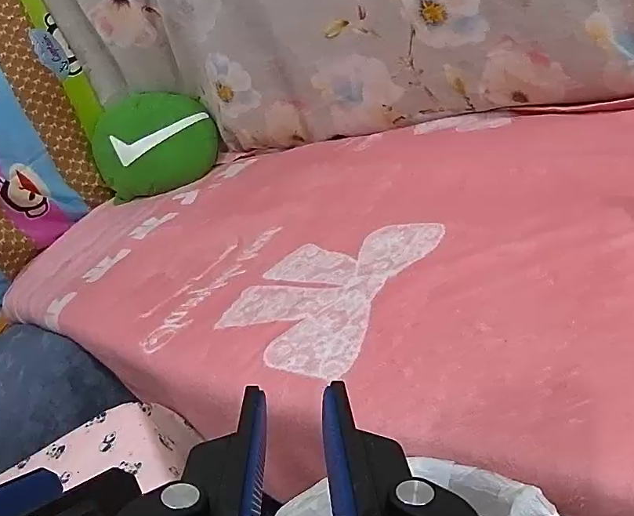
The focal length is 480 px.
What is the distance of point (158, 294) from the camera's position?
0.725 m

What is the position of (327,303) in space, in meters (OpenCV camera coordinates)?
(0.012, 0.050, 0.544)

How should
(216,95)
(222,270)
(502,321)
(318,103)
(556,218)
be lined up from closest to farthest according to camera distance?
(502,321) < (556,218) < (222,270) < (318,103) < (216,95)

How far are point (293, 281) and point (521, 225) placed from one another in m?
0.289

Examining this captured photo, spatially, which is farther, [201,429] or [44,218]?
[44,218]

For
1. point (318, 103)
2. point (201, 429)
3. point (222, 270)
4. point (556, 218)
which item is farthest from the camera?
point (318, 103)

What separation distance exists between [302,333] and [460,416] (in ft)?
0.676

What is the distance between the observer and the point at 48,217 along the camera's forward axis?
1.124 meters

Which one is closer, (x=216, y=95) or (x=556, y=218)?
(x=556, y=218)

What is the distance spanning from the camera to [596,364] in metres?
0.338

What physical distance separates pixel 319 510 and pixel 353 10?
837 millimetres

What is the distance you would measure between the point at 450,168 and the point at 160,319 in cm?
48.6

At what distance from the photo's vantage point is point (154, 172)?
1.224 metres

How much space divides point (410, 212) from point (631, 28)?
49.8 cm

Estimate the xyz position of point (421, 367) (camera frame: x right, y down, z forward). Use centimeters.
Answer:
(9.2, 9.5, 41.4)

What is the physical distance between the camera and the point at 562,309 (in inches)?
15.83

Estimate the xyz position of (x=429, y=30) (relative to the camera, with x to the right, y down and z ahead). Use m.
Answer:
(0.208, -0.415, 0.800)

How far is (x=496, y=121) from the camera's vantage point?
0.823m

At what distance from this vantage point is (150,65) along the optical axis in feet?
3.953

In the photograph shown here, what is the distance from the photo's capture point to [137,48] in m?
1.159

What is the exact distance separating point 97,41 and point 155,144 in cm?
35.1

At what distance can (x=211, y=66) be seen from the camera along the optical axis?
1.106 meters

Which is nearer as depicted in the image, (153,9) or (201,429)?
(201,429)
